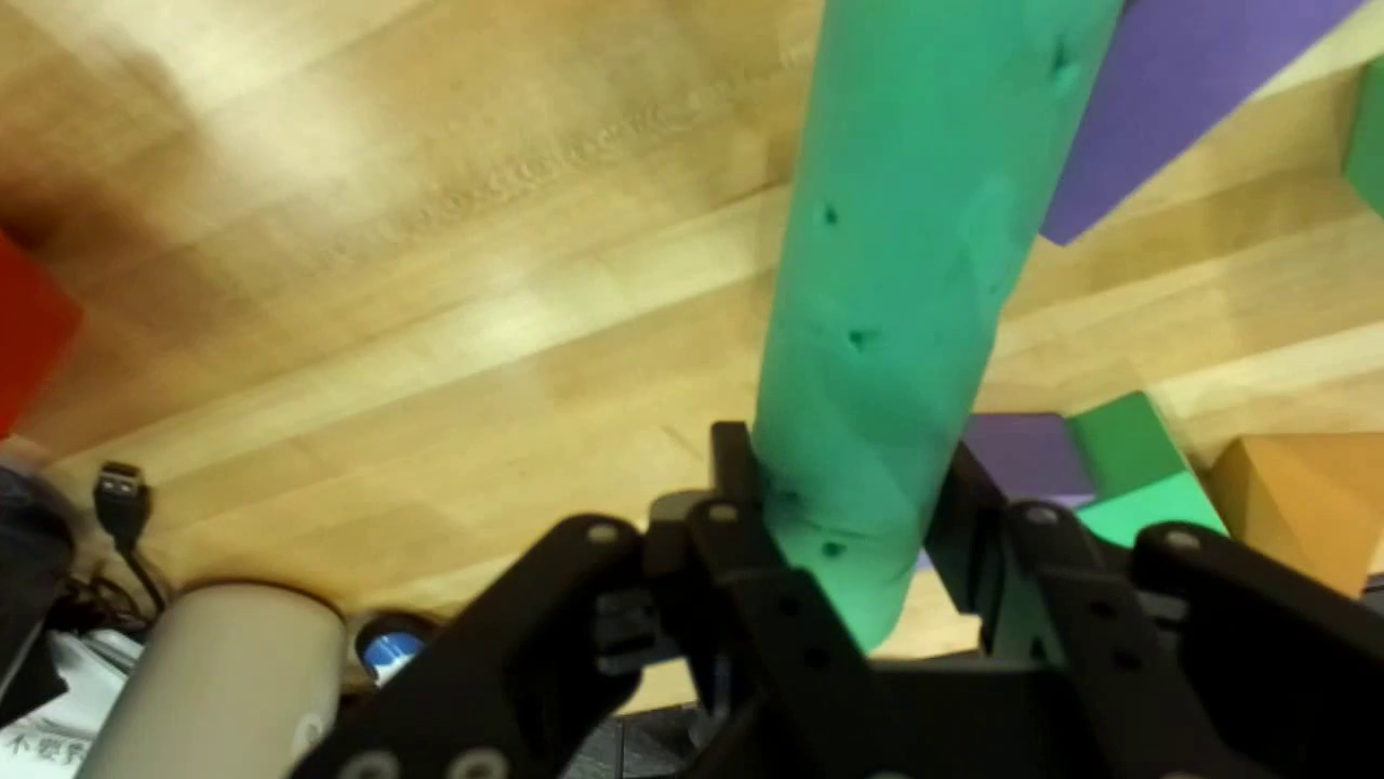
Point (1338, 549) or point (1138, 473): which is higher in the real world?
point (1338, 549)
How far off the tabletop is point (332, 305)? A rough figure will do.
around 0 millimetres
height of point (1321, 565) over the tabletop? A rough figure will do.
around 55 millimetres
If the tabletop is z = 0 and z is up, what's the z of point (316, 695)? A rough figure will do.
around 39 millimetres
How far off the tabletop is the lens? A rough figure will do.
around 178 millimetres
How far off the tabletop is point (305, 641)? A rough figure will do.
around 20 millimetres
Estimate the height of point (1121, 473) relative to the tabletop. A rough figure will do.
around 27 millimetres
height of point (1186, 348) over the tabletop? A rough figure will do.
around 0 millimetres
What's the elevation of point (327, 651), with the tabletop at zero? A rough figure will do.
around 20 millimetres
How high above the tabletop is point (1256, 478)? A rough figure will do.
around 19 millimetres
